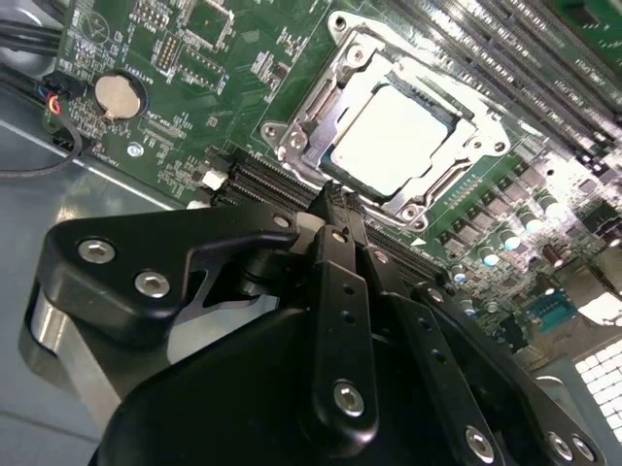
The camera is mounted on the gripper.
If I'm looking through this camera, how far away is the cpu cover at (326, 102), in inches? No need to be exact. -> 7 in
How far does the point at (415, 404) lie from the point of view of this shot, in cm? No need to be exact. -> 7 cm
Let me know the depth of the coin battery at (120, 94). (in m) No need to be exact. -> 0.17 m
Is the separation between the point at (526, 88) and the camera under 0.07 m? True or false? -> false
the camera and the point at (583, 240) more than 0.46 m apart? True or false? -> false
